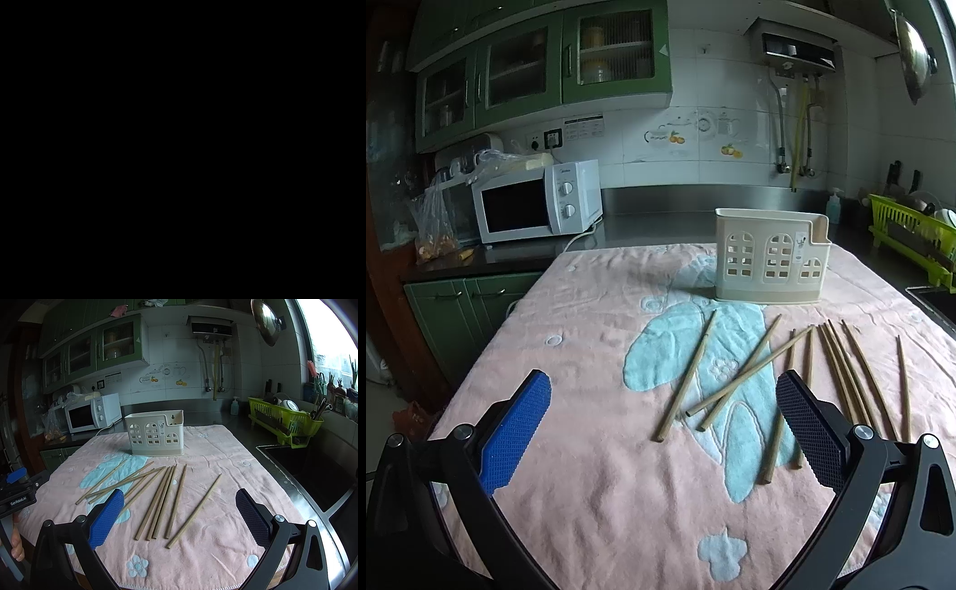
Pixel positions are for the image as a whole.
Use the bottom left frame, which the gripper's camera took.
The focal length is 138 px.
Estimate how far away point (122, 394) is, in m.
1.159
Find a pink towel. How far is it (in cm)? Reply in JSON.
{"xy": [212, 523], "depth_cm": 22.9}
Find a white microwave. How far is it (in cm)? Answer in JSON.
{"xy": [94, 413], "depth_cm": 85.8}
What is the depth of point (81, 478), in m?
0.367
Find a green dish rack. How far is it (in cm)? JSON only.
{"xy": [286, 420], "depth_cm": 47.5}
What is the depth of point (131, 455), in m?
0.485
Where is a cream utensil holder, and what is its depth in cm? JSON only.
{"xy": [155, 436], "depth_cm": 44.3}
